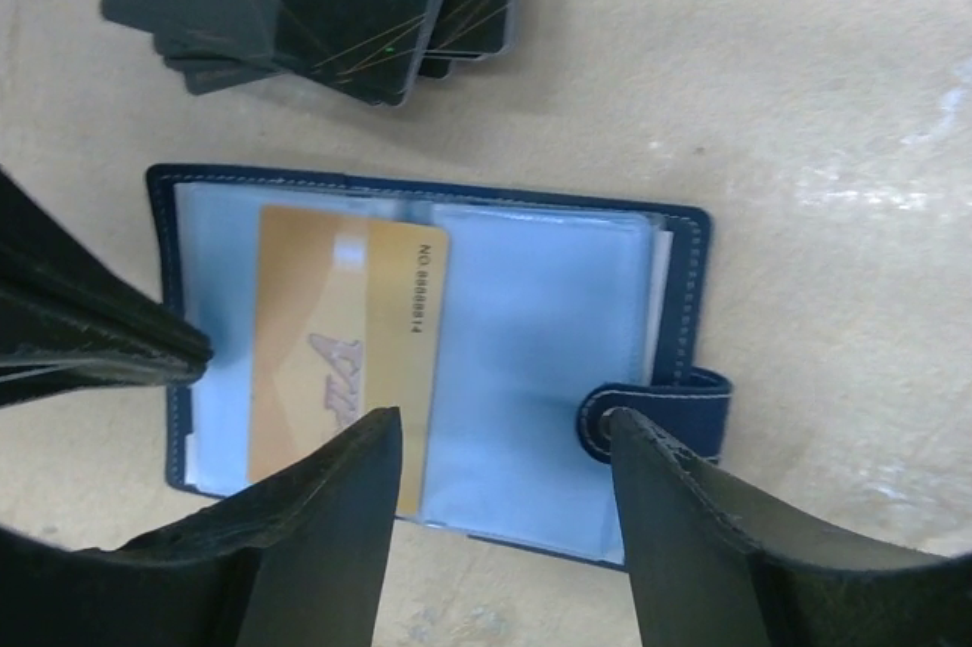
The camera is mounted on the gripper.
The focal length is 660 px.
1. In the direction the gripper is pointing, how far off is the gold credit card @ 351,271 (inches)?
1.8 inches.
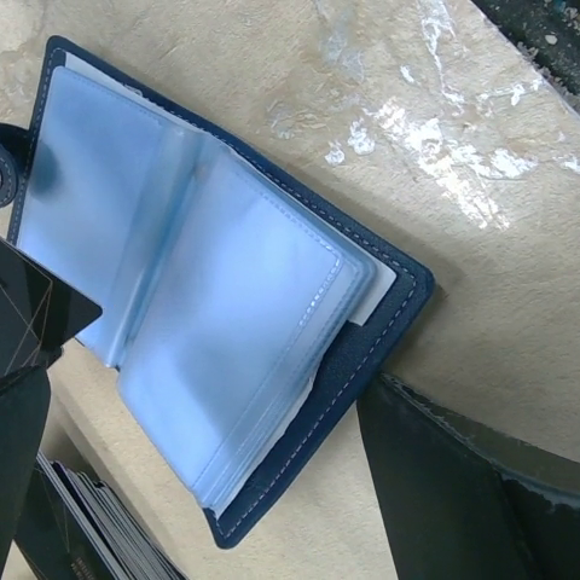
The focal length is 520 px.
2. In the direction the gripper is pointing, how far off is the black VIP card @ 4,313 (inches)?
0.3 inches.
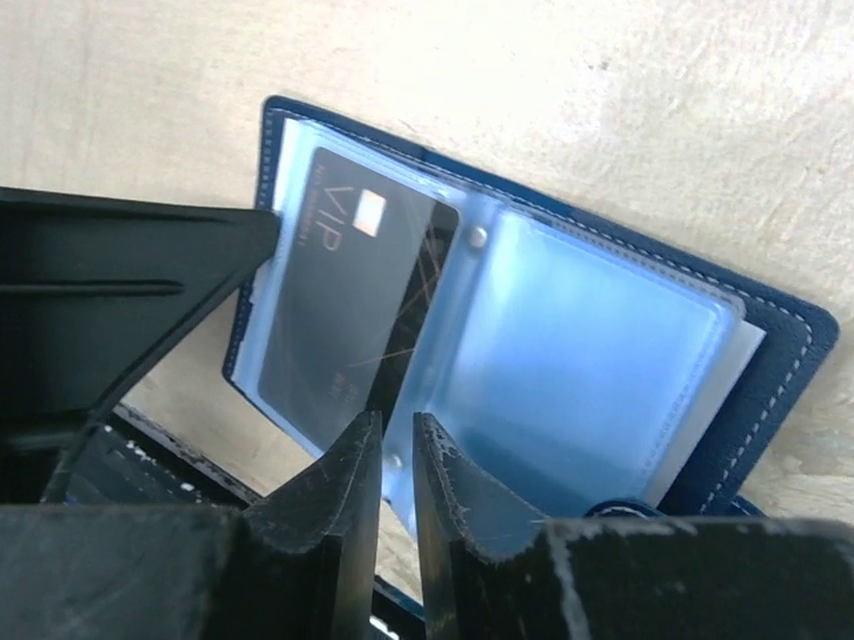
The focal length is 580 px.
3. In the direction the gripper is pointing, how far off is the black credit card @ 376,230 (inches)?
1.7 inches.
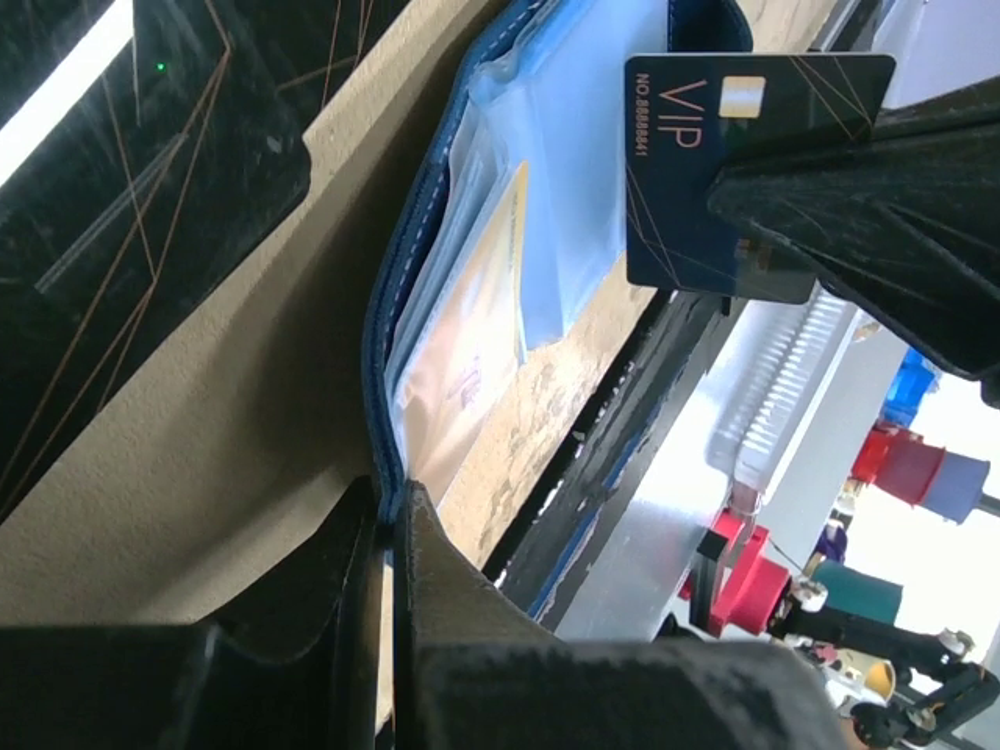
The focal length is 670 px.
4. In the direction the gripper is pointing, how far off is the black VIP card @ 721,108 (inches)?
3.0 inches.
